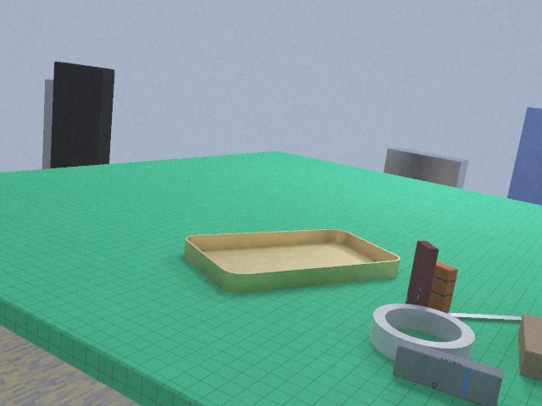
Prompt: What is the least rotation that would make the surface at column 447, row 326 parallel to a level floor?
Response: 90°.

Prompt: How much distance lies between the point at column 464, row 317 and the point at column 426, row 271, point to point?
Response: 9.0 centimeters.

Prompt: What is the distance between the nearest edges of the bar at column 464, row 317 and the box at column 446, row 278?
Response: 0.5 centimeters.

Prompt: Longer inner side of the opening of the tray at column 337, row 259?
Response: 26.9 centimeters.

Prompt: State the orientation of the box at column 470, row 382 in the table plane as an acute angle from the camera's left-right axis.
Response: 26°.

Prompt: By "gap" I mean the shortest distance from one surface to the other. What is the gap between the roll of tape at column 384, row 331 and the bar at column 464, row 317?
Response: 4.1 centimeters.

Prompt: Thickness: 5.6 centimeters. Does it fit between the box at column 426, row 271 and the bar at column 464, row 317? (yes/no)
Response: No.

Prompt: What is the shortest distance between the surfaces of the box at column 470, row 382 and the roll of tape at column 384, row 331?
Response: 1.1 centimeters.

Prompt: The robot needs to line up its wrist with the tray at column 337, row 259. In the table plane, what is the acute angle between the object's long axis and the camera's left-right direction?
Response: 31°.

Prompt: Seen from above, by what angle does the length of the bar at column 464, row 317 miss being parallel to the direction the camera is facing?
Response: 79°.

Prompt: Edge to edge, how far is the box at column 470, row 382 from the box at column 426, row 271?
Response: 11.3 centimeters.

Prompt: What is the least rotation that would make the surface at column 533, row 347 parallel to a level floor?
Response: 1°.

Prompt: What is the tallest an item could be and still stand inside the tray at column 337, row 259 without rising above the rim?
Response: 2.1 centimeters.

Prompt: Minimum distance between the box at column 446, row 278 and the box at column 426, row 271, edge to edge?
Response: 3.2 centimeters.

